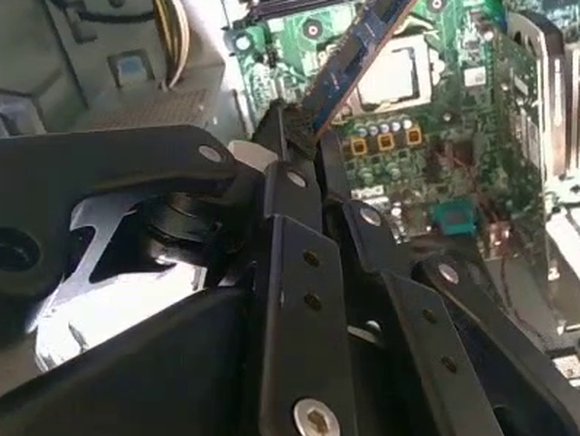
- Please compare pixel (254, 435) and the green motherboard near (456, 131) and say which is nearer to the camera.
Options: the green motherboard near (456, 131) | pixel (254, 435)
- pixel (254, 435)
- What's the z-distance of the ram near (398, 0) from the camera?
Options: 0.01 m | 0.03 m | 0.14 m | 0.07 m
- 0.14 m
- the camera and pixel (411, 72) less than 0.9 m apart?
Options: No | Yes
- Yes
